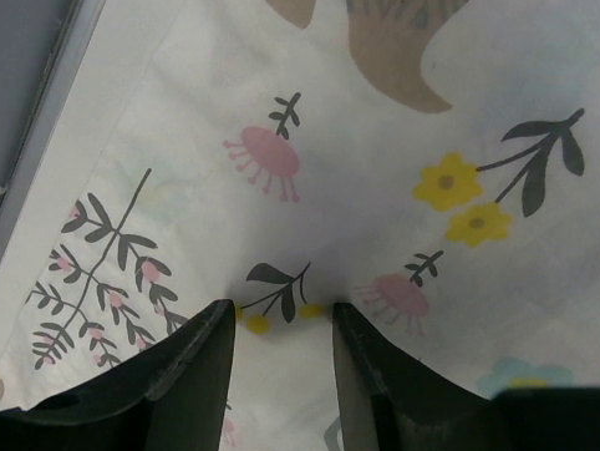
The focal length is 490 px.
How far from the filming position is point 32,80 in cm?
17.2

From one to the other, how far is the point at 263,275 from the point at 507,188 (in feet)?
0.231

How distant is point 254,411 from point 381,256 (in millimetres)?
74

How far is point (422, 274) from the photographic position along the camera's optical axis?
0.128 metres

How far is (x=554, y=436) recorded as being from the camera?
1.22 inches

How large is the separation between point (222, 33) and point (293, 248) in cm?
5.9

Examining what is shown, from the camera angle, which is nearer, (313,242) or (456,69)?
(456,69)

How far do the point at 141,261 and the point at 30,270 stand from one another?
0.056 metres

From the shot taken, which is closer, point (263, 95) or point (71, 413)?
point (71, 413)

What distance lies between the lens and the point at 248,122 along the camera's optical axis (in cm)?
12.9

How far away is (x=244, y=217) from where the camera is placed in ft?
0.457

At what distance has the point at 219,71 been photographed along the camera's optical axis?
0.125 metres

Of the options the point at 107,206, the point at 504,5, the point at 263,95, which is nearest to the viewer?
the point at 504,5

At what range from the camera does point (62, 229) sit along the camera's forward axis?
0.166 metres

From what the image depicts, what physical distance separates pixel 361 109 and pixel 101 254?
100 millimetres

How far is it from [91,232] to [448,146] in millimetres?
115

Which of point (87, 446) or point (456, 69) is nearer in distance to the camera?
point (87, 446)

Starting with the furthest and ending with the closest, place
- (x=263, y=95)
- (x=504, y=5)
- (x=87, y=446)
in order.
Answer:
(x=263, y=95), (x=504, y=5), (x=87, y=446)

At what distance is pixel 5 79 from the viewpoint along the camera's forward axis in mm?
168

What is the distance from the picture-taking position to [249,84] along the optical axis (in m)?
0.125

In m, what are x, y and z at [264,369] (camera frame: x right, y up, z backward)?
(-0.011, -0.047, -0.155)

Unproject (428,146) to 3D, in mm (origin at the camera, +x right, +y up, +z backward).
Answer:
(31, 19, -117)

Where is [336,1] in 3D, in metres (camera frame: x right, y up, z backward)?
(0.008, 0.050, -0.112)
